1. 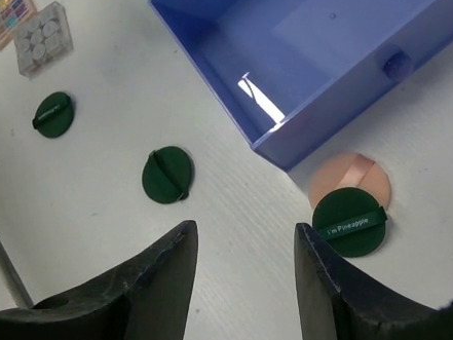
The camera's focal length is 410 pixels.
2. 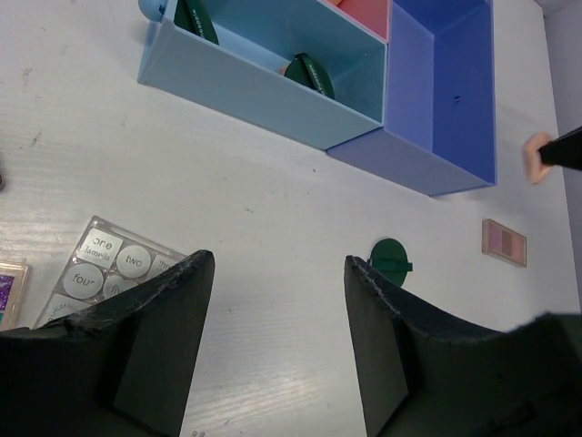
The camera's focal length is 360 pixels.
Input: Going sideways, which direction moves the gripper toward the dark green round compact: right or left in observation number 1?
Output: right
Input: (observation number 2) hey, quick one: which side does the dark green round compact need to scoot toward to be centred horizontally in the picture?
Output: left
